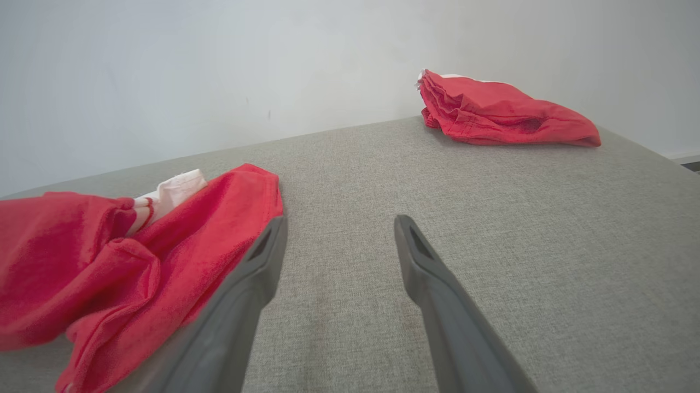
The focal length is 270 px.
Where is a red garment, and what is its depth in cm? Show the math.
Pixel: (484, 113)
Edges: (425, 103), (597, 132)
Apparent size = √((597 - 425)² + (132 - 103)²) = 174 px
Actual size ≈ 18.1 cm
Distance from the camera = focal length × actual size / apparent size = 270 × 18.1 / 174 = 28.1 cm
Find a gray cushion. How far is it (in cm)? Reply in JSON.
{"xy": [560, 224], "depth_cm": 18.5}
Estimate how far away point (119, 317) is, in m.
0.136
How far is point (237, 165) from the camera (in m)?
0.324
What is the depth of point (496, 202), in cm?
21.0
